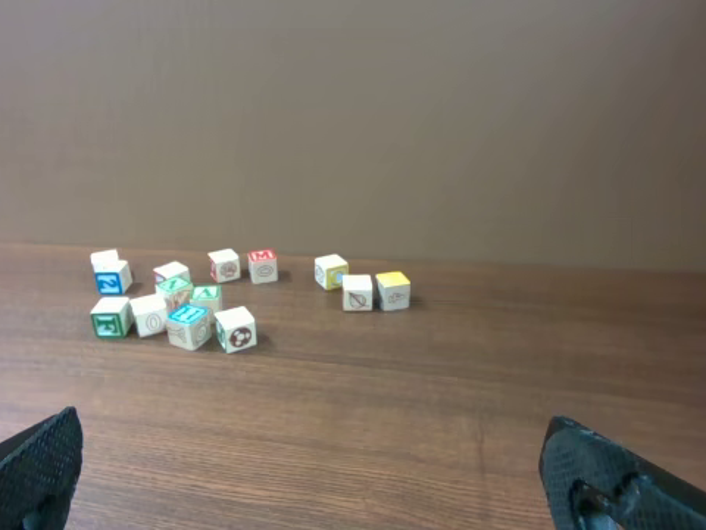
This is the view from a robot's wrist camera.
what is distance of the surface at [272, 262] to the camera
Use cm.
56.3 centimetres

Find the depth of the surface at [667, 108]. Use cm.
54.6 centimetres

Which has more distance from the camera: the surface at [640, 295] or the surface at [221, 308]?
the surface at [640, 295]

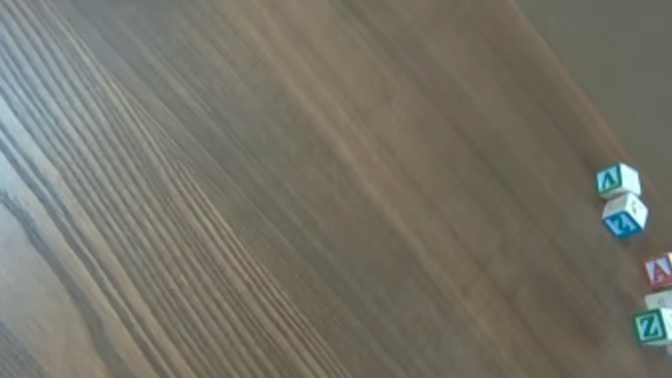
what is distance of the surface at [452, 329] to the camera
Use cm.
51.6 centimetres

Find the depth of the surface at [354, 255]. Use cm.
48.7 centimetres

Which has more distance from the camera: the surface at [50, 337] or the surface at [263, 297]?
the surface at [263, 297]

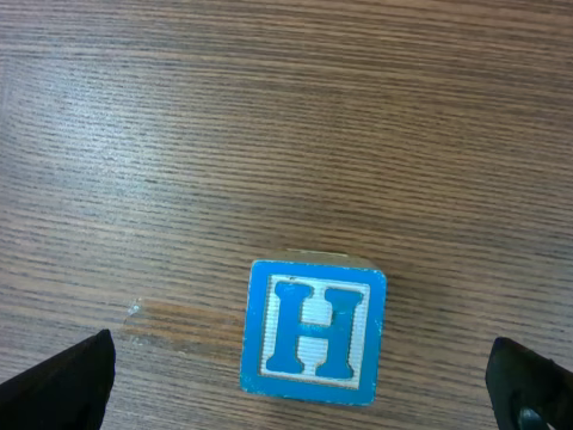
what is distance of the surface at [386, 388] to the camera
Use cm.
14.1 centimetres

Find the depth of the surface at [344, 372]. Use cm.
8.5 centimetres

